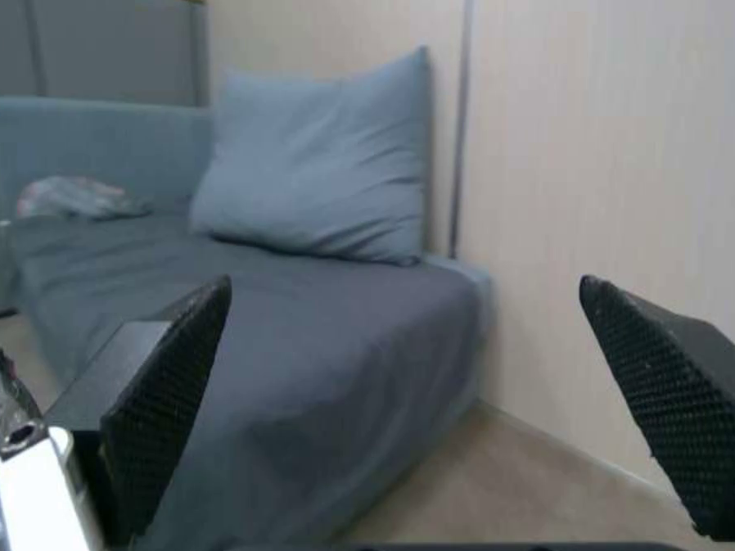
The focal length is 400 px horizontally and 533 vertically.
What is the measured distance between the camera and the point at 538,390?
0.99 metres

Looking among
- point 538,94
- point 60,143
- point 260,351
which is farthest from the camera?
point 60,143

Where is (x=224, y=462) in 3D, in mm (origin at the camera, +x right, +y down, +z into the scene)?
(-156, 153, 435)

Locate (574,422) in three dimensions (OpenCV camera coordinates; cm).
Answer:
(49.2, 26.1, 93.6)

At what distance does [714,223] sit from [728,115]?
5.43 inches

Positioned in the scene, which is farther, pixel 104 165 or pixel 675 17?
pixel 104 165

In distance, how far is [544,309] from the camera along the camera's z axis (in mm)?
944

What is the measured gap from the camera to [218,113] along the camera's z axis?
117.0 cm

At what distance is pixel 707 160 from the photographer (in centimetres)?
69.7

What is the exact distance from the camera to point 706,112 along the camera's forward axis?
2.258ft

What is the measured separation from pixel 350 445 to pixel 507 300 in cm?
58.7

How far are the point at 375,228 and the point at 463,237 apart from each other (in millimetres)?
260

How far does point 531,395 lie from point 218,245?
2.786 feet

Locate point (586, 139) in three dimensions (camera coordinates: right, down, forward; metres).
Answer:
(0.457, -0.213, 0.826)

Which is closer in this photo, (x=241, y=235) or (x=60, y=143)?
(x=241, y=235)

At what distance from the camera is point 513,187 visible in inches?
37.42

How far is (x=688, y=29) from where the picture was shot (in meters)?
0.69

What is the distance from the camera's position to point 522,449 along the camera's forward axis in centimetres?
92.7

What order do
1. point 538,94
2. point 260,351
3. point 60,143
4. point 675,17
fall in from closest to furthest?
1. point 260,351
2. point 675,17
3. point 538,94
4. point 60,143

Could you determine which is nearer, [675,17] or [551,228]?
[675,17]

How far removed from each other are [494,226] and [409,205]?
219 millimetres

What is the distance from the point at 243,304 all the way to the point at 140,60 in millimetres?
1142

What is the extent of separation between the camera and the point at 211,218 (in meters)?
1.08
